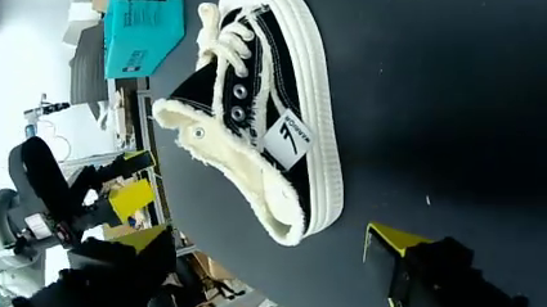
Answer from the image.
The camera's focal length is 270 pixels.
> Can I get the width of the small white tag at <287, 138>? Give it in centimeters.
About 4 cm across.
